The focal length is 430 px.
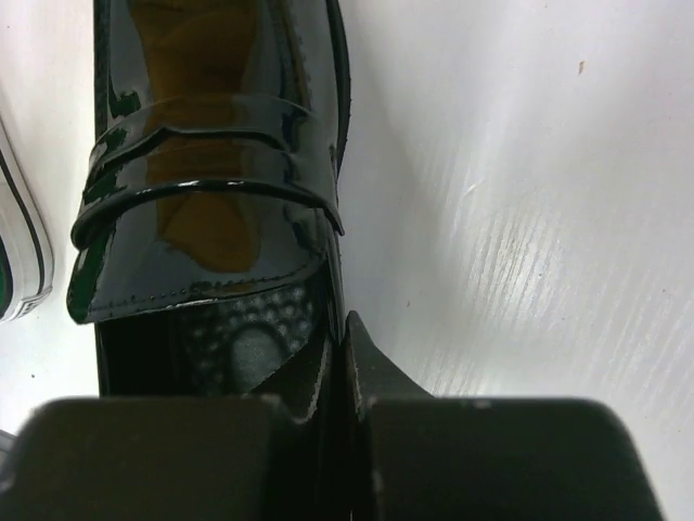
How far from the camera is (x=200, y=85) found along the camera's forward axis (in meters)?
0.124

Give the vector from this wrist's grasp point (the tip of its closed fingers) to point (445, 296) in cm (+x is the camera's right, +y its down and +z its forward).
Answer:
(4.5, -0.6, 3.2)

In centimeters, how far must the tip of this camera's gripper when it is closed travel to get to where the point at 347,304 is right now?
4.3

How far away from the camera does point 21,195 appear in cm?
21.3

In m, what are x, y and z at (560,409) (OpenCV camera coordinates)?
(0.017, 0.012, 0.033)

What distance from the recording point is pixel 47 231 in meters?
0.223

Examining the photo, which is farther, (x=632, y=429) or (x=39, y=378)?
(x=39, y=378)

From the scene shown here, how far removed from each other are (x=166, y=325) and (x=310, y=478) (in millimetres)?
122

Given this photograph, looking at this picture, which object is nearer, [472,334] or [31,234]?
[472,334]

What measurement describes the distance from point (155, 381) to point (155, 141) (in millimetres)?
88

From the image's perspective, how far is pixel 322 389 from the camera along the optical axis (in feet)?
0.279

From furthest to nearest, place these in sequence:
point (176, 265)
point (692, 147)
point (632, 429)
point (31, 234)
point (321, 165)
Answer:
point (31, 234)
point (632, 429)
point (692, 147)
point (321, 165)
point (176, 265)

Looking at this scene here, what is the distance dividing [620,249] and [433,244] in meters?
0.071

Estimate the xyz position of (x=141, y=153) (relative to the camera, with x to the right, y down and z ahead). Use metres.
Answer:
(-0.056, -0.029, 0.115)

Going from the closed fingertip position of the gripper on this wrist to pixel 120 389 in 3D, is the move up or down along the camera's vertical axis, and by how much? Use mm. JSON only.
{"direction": "down", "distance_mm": 23}

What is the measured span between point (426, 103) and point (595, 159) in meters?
0.067

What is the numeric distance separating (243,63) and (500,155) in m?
0.101

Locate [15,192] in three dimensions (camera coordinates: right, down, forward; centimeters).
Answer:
(-16.6, -3.5, 21.1)

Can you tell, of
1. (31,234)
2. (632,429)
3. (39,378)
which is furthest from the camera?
(39,378)

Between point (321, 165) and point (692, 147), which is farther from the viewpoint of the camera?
point (692, 147)

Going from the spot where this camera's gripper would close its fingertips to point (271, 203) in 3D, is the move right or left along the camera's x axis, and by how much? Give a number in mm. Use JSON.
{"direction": "left", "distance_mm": 17}

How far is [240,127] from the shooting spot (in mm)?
115

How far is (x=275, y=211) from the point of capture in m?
0.112

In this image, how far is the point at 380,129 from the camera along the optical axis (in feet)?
0.572

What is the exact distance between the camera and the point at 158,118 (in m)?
0.117

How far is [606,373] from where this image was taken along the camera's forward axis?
6.75 inches

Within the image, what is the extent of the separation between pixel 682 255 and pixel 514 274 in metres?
0.060
